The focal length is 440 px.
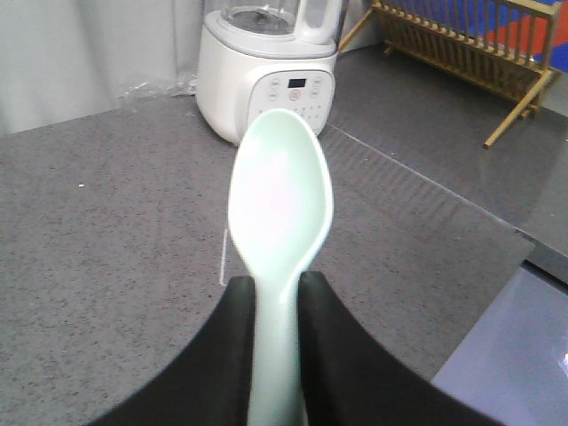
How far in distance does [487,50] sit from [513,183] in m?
0.314

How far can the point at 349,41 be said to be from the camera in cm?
110.0

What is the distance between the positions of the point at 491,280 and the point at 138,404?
597 millimetres

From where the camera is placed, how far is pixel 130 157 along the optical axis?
0.654 metres

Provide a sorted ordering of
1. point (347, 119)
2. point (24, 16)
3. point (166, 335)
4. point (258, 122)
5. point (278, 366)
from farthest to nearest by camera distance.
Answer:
point (347, 119), point (24, 16), point (166, 335), point (258, 122), point (278, 366)

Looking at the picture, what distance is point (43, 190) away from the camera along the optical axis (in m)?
0.567

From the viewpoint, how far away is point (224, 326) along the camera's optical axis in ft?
0.292

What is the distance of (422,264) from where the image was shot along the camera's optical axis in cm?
57.4

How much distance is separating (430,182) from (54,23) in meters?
0.627

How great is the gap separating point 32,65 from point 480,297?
2.266ft

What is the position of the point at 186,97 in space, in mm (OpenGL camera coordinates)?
(-166, 187, -836)

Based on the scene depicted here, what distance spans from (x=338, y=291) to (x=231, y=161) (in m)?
0.282

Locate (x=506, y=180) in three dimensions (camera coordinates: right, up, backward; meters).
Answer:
(0.411, 0.026, -0.781)

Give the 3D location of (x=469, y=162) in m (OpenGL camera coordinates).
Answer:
(0.359, 0.059, -0.811)

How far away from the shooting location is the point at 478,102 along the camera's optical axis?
1.054 meters

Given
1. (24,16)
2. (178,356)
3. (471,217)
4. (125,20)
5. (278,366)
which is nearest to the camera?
(178,356)

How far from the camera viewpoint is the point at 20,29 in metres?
0.607

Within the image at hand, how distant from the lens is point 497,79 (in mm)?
998

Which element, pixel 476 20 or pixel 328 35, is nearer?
pixel 328 35

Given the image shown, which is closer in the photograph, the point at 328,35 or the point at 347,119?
the point at 328,35

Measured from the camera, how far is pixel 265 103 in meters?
0.647

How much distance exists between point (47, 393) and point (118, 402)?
0.059 meters
